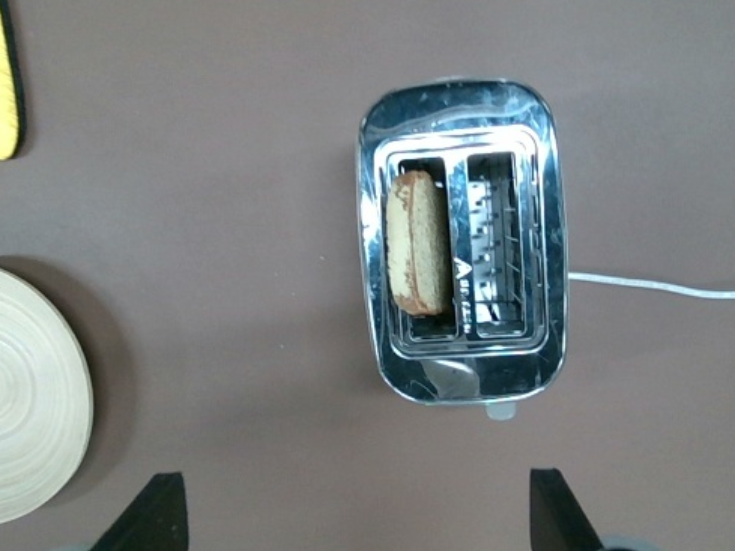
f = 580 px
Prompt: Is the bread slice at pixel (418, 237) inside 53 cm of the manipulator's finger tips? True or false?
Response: true

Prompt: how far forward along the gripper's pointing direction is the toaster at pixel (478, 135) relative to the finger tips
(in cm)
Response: 28.0 cm

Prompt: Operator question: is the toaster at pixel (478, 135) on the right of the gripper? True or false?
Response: true

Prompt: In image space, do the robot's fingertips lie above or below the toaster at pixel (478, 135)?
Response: below

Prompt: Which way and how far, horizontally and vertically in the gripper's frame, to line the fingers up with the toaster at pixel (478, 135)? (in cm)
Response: right by 7.3 cm and up by 12.7 cm

